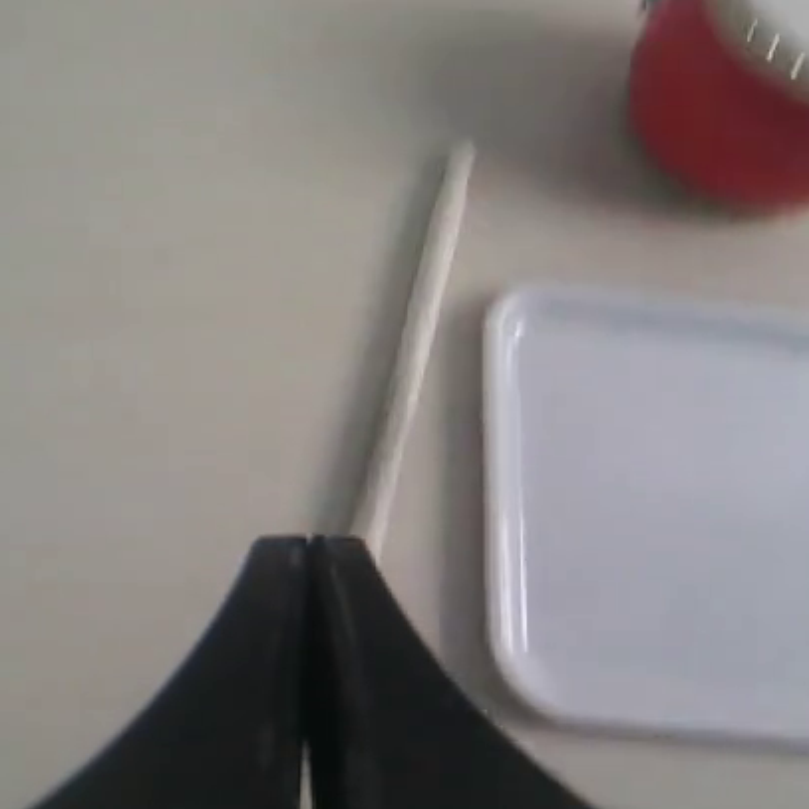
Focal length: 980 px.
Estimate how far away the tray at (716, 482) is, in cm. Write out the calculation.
Physical size ≈ 18.6 cm
Edges: (716, 307), (716, 734)
Apparent size = 734 - 307 = 427 px
Depth = focal length · physical size / apparent size = 980 · 18.6 / 427 = 42.7 cm
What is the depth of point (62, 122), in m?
0.461
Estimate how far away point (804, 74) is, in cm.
39.9
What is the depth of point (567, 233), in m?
0.470
